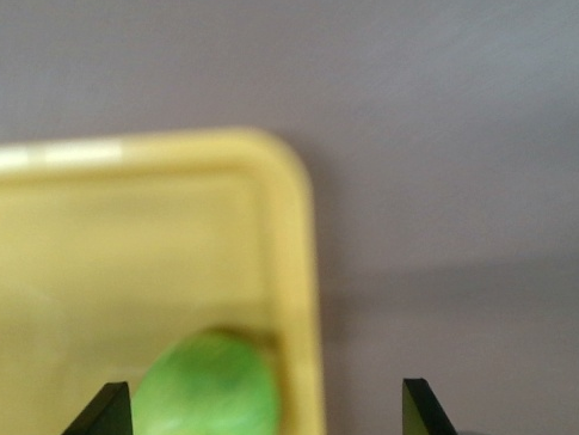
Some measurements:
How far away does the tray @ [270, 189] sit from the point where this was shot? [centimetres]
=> 24.0 cm.
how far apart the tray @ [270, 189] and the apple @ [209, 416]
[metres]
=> 0.114 m.
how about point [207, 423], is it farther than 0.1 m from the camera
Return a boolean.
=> True
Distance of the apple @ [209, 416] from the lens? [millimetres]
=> 218 mm.
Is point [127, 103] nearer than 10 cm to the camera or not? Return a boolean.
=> False
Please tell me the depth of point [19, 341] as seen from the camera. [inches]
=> 11.4 in.
